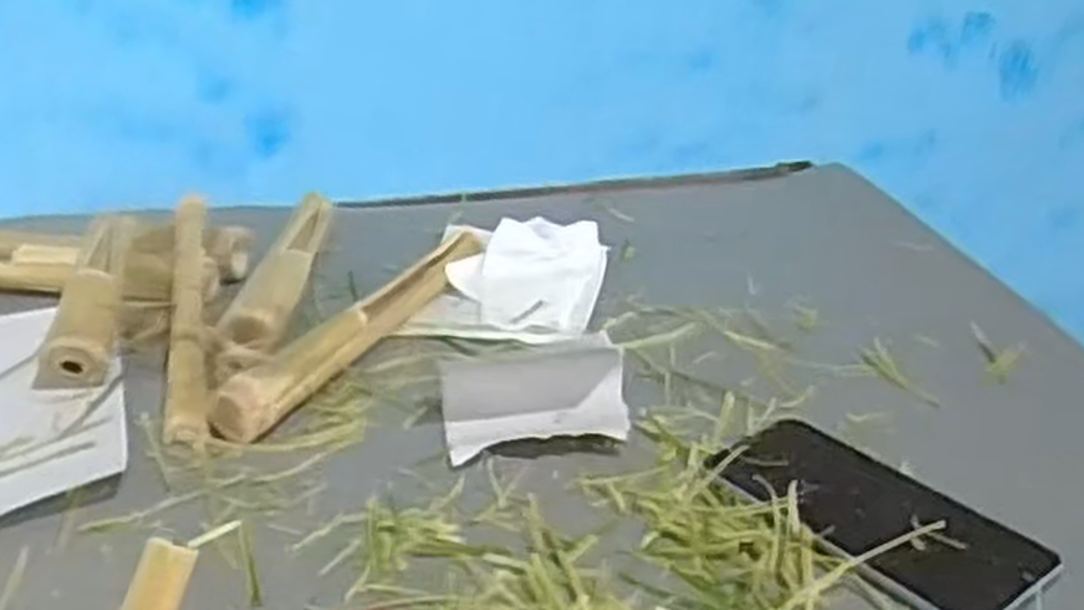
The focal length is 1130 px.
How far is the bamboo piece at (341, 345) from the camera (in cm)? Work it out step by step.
Endpoints: (210, 426), (485, 242)
Actual size ≈ 20.9 cm
Size in the image = √((485 - 210)² + (426 - 242)²) = 331 px
Distance from the camera = focal length × actual size / size in the image = 1130 × 20.9 / 331 = 71.4 cm
